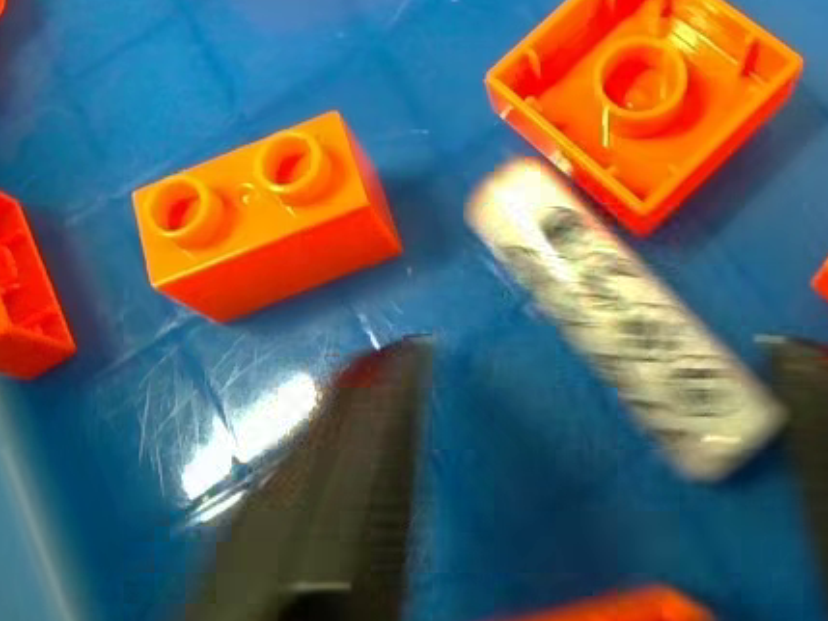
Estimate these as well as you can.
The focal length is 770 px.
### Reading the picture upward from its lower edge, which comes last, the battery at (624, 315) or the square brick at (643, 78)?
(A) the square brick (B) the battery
A

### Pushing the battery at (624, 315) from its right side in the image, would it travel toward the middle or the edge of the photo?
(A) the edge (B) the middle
B

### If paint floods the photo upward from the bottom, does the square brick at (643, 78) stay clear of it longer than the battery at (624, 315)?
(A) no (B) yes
B

